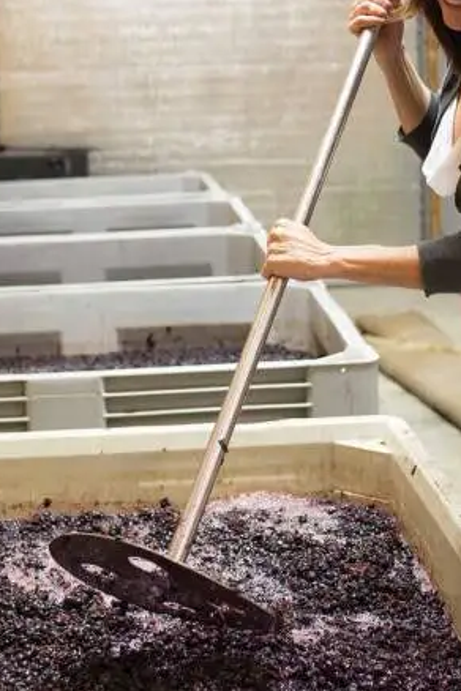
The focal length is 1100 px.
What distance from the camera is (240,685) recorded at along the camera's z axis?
4.23 feet

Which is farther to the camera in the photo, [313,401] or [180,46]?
[180,46]

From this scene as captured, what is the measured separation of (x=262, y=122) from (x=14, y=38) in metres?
1.20

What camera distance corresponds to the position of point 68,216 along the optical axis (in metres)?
3.68

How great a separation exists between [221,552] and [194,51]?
12.4 feet

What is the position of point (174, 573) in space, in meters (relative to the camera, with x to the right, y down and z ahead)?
(-0.06, 0.26, 1.29)

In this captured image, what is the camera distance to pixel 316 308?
2.60m

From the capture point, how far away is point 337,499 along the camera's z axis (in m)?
1.75

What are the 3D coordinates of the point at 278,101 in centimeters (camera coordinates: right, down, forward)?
(23, -114, 511)

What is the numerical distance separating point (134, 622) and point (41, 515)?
0.34 meters

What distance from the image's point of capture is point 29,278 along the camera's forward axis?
10.7 ft

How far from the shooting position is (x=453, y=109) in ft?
4.86

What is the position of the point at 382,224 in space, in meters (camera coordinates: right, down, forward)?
(0.73, -0.58, 5.30)

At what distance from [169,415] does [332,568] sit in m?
0.56

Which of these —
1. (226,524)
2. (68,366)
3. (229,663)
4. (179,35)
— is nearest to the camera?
(229,663)

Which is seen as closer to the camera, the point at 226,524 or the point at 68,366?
the point at 226,524

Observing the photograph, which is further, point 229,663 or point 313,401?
point 313,401

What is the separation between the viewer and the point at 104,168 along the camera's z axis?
507 cm

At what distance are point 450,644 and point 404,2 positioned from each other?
2.70 feet

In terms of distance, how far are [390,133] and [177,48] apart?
1.08 meters

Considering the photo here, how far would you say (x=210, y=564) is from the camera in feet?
5.23

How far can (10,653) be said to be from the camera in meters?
1.37

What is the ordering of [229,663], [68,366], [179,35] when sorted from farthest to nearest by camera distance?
1. [179,35]
2. [68,366]
3. [229,663]
